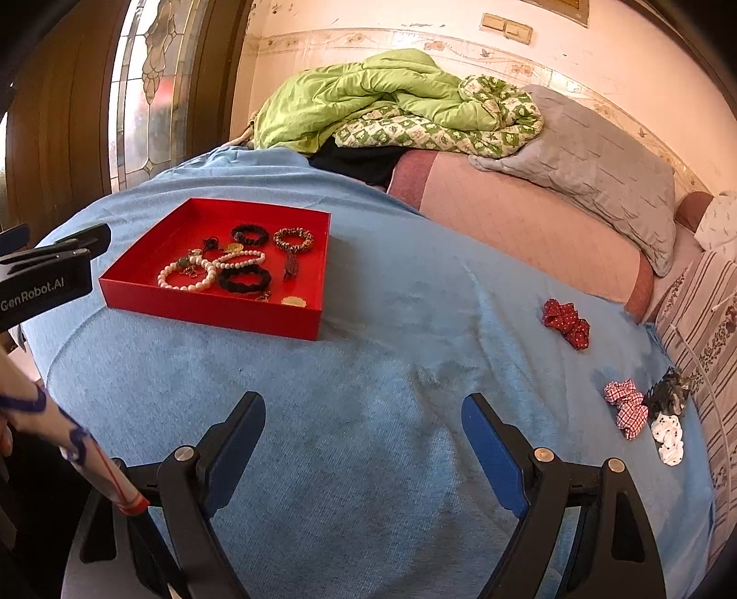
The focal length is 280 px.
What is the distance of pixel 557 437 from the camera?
208mm

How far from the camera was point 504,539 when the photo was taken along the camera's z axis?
130 millimetres

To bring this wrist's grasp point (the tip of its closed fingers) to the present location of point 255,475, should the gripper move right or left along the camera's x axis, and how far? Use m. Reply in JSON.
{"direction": "left", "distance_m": 0.069}

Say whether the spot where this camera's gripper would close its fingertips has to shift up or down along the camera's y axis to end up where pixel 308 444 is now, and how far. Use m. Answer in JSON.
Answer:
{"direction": "down", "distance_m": 0.048}

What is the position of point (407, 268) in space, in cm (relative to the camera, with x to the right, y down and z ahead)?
(6.3, -7.1, 39.8)

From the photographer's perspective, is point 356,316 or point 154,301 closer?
point 154,301

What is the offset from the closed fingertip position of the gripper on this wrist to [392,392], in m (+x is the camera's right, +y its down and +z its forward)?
(0.022, 0.024, 0.094)

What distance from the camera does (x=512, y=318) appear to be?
1.174 ft

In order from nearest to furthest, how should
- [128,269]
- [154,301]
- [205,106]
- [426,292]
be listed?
[154,301], [128,269], [426,292], [205,106]

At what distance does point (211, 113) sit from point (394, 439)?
1340mm

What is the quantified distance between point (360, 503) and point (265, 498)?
59 millimetres

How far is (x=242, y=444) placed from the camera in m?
0.083

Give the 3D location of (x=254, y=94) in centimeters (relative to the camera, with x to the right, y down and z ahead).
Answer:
(-49.9, -102.7, 92.5)

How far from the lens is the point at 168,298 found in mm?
210

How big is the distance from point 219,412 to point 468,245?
525 mm

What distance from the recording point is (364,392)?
0.717 feet

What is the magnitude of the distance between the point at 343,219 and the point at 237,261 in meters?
0.238

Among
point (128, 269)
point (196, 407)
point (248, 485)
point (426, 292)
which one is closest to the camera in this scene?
point (248, 485)

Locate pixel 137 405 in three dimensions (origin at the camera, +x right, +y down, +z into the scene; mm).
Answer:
(-169, 65, 154)

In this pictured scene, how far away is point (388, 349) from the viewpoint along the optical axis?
26.4cm

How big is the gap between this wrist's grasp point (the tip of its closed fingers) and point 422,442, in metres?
0.088

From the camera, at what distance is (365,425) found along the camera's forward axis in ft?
0.637

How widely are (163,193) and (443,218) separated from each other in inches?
24.58

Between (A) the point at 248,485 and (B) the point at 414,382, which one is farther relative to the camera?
(B) the point at 414,382

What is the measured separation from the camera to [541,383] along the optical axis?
27.0 cm

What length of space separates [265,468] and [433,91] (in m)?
0.836

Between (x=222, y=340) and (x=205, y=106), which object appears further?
(x=205, y=106)
